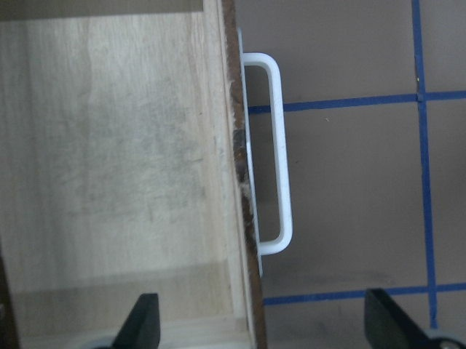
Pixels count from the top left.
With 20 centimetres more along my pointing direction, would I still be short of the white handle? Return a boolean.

false

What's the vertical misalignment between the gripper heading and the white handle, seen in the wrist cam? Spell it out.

up by fourteen centimetres

